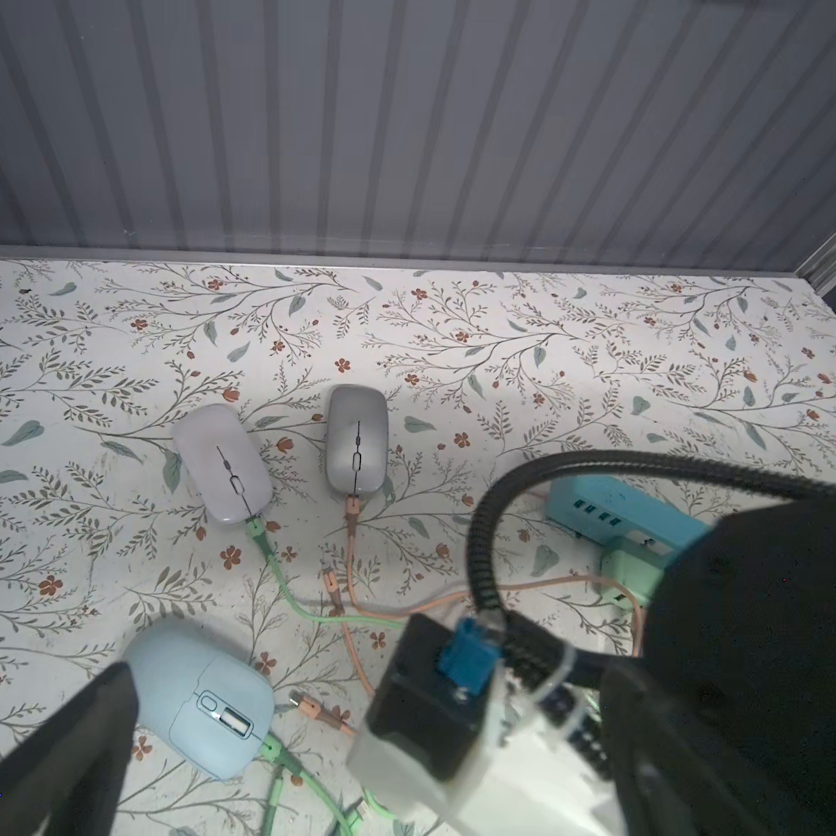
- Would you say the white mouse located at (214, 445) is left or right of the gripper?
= left
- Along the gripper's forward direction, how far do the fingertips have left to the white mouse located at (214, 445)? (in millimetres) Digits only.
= 279
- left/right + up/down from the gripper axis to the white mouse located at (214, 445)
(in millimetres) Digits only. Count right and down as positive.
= [-126, 110]
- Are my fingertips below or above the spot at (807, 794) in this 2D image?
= above
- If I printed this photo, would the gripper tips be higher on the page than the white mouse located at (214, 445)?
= no
